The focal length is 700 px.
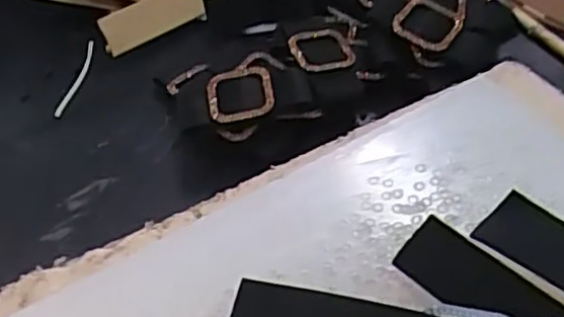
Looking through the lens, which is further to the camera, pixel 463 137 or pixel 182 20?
pixel 182 20

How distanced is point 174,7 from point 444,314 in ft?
0.848

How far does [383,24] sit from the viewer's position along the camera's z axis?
0.332 meters

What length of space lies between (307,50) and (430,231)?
0.482 feet

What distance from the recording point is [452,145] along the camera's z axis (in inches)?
9.84

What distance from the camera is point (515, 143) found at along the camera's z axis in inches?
9.79

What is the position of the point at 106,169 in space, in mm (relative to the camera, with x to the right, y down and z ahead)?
(-81, 5, 324)

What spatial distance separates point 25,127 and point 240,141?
119mm

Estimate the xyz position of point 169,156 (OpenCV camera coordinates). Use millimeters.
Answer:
(-52, -1, 324)

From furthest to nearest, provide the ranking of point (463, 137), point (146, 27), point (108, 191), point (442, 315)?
point (146, 27) > point (108, 191) > point (463, 137) > point (442, 315)

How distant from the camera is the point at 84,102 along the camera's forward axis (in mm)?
366

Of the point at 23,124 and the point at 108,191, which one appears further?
the point at 23,124

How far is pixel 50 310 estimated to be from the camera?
0.224 meters

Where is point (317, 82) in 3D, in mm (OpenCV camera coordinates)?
(16, -34, 315)

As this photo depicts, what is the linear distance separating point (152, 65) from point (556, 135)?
21.9 centimetres

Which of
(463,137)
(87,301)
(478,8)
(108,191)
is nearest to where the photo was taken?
(87,301)

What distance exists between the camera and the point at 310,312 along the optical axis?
0.626 ft

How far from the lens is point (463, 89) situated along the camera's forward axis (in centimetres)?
27.8

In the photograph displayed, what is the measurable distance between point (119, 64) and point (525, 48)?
0.215 m

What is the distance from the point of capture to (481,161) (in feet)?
0.794

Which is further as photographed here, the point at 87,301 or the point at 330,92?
the point at 330,92

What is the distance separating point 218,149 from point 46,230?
0.082m

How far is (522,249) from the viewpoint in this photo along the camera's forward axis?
0.203m
